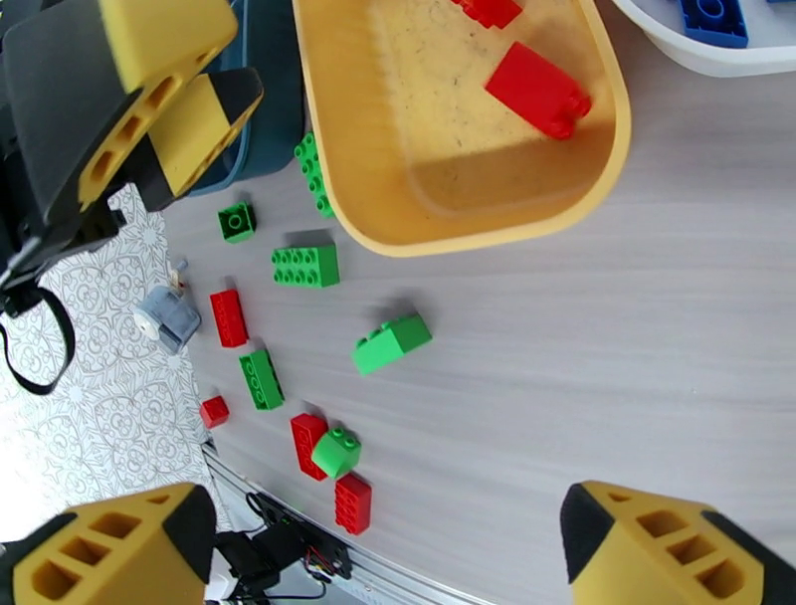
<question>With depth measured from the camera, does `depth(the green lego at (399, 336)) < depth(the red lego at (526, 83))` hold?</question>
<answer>no</answer>
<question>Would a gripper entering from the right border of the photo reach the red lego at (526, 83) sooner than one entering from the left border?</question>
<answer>yes</answer>
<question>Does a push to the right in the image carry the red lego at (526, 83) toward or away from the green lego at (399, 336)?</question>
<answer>away from</answer>
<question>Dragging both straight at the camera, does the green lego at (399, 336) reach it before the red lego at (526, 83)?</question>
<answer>no</answer>
